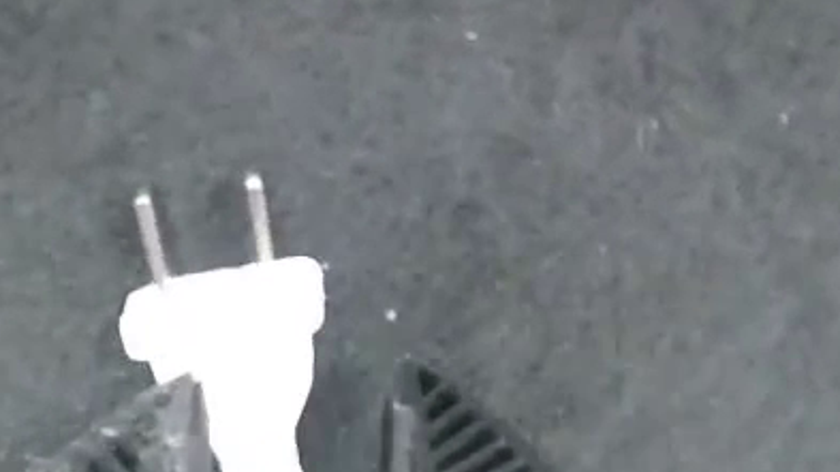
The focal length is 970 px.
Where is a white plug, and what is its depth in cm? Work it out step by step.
Pixel: (236, 327)
Endpoints: (124, 344), (313, 364)
Apparent size = √((313 − 124)² + (364 − 344)²) = 190 px
Physical size ≈ 2.4 cm
Depth = focal length × physical size / apparent size = 970 × 2.4 / 190 = 12.3 cm
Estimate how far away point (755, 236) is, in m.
0.136
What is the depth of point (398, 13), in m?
0.115
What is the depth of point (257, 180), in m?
0.119
